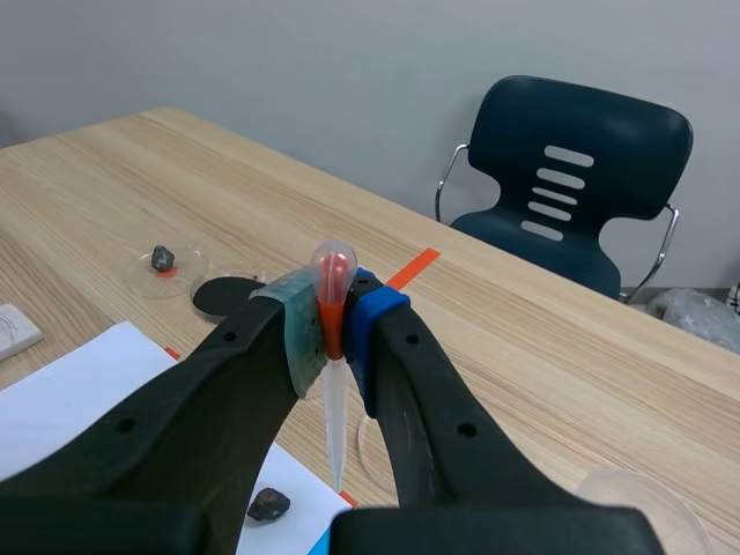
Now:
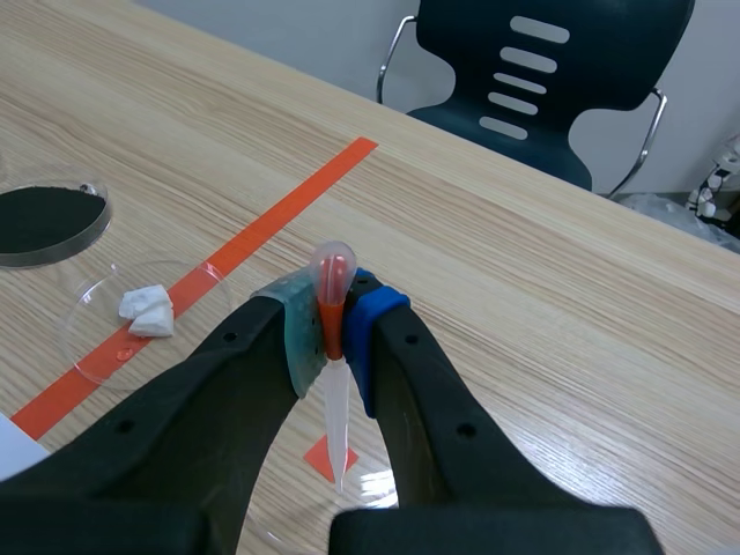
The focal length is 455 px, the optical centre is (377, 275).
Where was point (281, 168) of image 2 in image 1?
[375, 268]
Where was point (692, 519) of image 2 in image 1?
[641, 503]
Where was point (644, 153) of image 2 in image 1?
[662, 255]
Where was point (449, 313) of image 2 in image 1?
[485, 367]
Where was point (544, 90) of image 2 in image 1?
[575, 202]
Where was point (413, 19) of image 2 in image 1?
[465, 146]
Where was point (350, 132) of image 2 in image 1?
[421, 244]
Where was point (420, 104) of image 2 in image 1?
[471, 209]
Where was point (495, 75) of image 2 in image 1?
[533, 189]
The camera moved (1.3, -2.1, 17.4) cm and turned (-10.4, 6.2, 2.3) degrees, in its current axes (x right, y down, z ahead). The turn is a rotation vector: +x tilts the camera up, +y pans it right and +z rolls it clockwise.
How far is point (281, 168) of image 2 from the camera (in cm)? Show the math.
In image 1: (375, 268)
Lens distortion: small
Corrected for the turn = (375, 268) rotated by (10.4, -6.2, -2.3) degrees = (323, 185)
Disparity in x = 323 - 281 = 42 px
Pixels from centre = 323 - 377 = -54 px
Depth = (focal length * move right - pixels from centre * move ahead) / disparity = (455 * 1.3 - (-54) * 17.4) / 42 = (591.5 - (-939.6)) / 42 = 1531.1 / 42 = 36.5 cm
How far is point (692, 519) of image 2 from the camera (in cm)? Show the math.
In image 1: (641, 503)
Lens distortion: small
Corrected for the turn = (641, 503) rotated by (10.4, -6.2, -2.3) degrees = (571, 390)
Disparity in y = 390 - 519 = -129 px
Pixels from centre = 390 - 275 = 115 px
Depth = (focal length * move down - pixels from centre * move ahead) / disparity = (455 * (-2.1) - 115 * 17.4) / (-129) = (-955.5 - 2001) / (-129) = -2956.5 / (-129) = 22.9 cm
